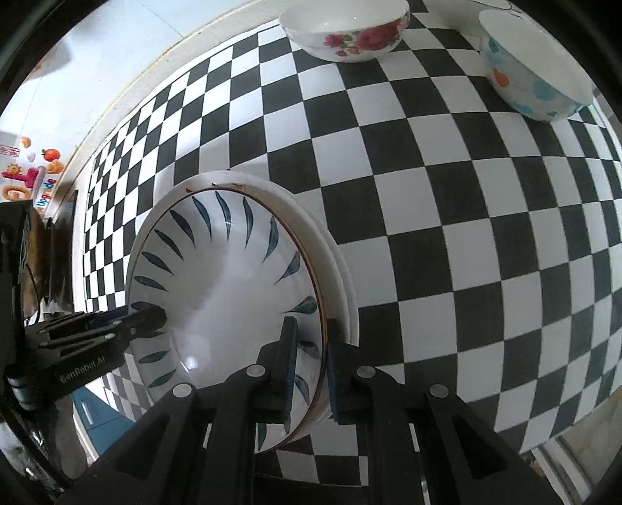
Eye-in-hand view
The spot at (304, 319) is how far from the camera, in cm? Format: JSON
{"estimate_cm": 14.1}
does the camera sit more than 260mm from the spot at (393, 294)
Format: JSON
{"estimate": false}
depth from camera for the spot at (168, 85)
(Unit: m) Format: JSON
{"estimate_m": 0.257}
